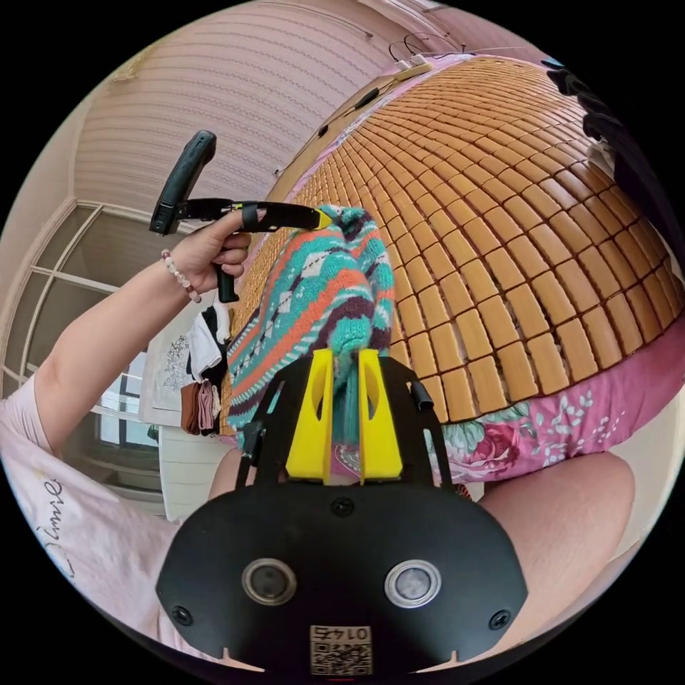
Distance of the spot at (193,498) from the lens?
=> That's 42.1 inches.
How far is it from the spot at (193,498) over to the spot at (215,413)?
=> Approximately 38.8 inches.
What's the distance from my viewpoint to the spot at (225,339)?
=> About 35.0 inches.
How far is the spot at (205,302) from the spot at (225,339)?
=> Just about 39.0 inches.
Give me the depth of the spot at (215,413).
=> Close to 37.5 inches.
